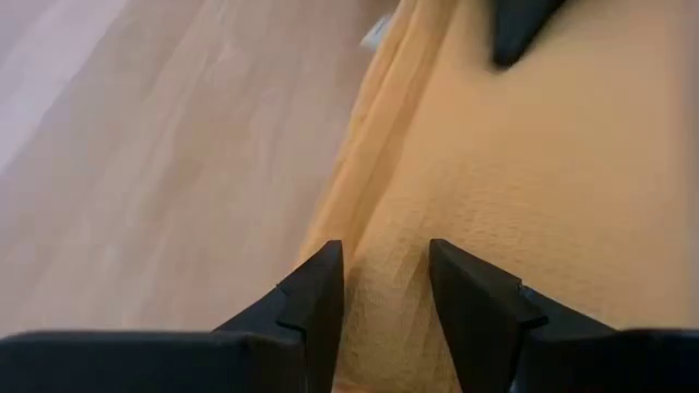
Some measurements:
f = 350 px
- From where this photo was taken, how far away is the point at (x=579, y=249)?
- about 5.0 in
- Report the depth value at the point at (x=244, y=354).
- about 1.4 in
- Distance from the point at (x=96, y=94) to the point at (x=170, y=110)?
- about 1.7 in
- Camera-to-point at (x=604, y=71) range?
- about 6.3 in
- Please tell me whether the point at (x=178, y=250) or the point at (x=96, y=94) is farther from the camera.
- the point at (x=96, y=94)
